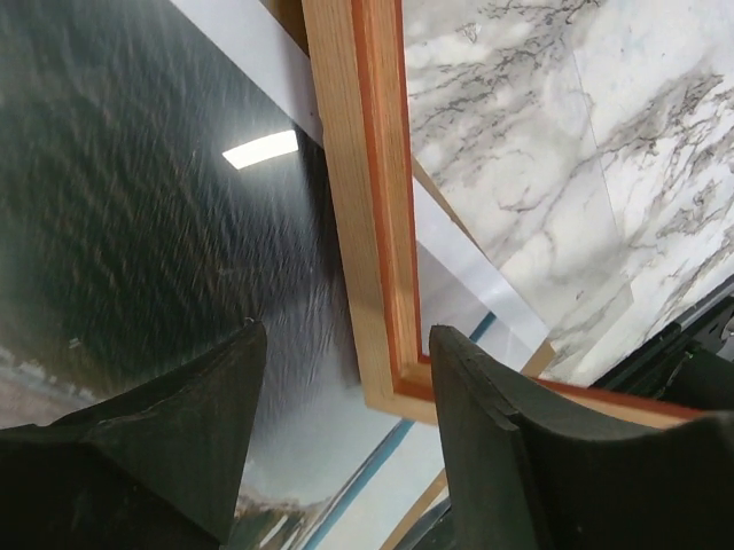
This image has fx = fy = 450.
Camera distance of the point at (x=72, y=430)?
66 mm
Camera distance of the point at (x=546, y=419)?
73 mm
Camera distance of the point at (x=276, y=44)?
127 mm
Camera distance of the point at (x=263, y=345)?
146 mm
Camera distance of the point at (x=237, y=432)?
116 mm
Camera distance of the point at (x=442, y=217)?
191 mm
